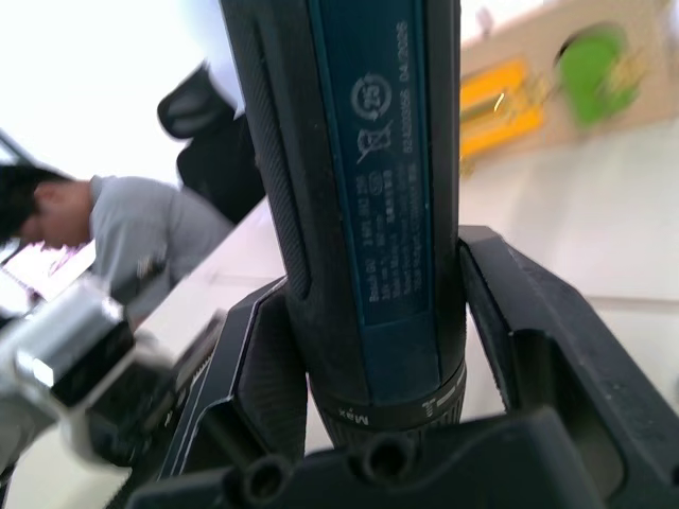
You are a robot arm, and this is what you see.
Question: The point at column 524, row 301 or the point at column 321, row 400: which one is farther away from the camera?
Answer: Of the point at column 524, row 301 and the point at column 321, row 400, the one farther from the camera is the point at column 321, row 400.

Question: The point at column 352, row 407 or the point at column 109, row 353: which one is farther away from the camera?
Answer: Of the point at column 352, row 407 and the point at column 109, row 353, the one farther from the camera is the point at column 109, row 353.

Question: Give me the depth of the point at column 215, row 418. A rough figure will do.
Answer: Measured from the camera, the point at column 215, row 418 is 0.06 meters away.

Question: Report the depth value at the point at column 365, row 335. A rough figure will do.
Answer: The depth of the point at column 365, row 335 is 0.07 meters.

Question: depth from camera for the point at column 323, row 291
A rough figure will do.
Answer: The distance from the camera to the point at column 323, row 291 is 0.07 meters.

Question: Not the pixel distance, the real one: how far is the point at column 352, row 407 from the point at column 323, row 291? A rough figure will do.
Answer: Taking depth into account, the point at column 352, row 407 and the point at column 323, row 291 are 0.03 meters apart.

